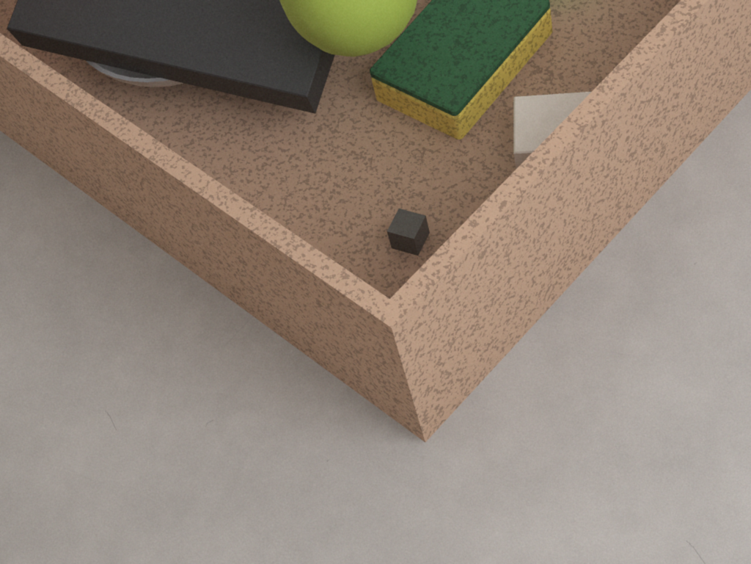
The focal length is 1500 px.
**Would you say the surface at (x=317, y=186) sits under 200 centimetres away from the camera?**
yes

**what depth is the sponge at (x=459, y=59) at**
92.4 centimetres

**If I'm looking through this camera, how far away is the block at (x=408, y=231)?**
87.3 centimetres

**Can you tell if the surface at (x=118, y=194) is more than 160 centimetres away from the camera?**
no

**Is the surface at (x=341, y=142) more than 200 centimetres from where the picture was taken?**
no

